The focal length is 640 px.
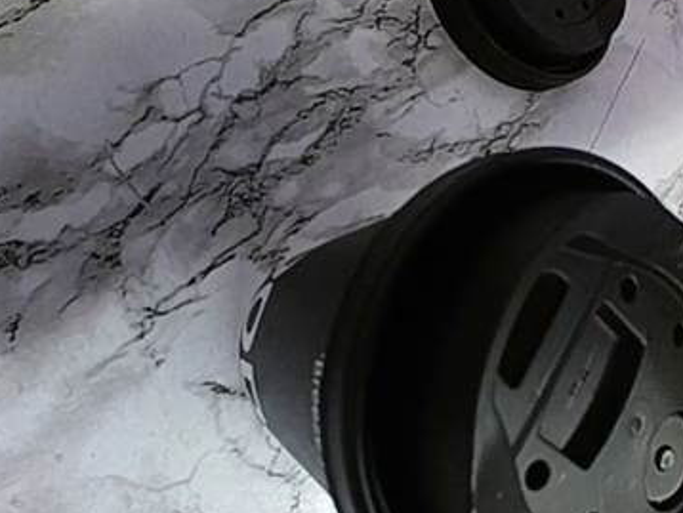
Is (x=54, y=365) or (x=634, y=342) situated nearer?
(x=634, y=342)

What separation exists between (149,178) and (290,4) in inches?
2.95

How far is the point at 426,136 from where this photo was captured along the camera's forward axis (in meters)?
0.23

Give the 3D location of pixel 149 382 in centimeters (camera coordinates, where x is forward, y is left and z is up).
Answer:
(18.1, 5.7, -3.6)

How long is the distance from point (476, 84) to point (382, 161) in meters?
0.05

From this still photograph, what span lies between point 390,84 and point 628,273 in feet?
0.46

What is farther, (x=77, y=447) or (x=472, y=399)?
(x=77, y=447)

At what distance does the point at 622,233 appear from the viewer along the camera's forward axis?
96mm

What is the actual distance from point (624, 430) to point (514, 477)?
24mm

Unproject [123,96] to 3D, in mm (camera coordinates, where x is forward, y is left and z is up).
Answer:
(181, 65, 48)

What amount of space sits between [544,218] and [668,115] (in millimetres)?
243

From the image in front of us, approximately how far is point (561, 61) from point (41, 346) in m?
0.21

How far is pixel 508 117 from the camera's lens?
24.1 cm

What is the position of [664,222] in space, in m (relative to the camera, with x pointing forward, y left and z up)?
(0.101, -0.055, 0.006)

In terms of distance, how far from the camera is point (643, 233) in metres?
0.10

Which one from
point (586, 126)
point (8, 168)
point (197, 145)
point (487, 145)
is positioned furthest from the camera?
point (586, 126)

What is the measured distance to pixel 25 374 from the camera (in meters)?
0.17

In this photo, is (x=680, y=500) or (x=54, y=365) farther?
(x=54, y=365)

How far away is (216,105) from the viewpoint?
19.3 cm

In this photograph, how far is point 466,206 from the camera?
9.8 cm

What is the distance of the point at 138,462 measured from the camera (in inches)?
7.01

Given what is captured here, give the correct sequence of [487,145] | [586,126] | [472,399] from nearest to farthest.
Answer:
[472,399], [487,145], [586,126]

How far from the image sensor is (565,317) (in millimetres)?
90
